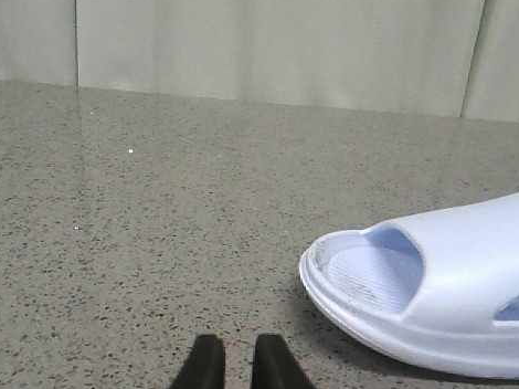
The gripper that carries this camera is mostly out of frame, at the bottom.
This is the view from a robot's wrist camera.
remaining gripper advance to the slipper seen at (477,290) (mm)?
100
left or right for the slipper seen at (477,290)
right
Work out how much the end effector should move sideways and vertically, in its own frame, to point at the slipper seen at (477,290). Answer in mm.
right 98, then down 34
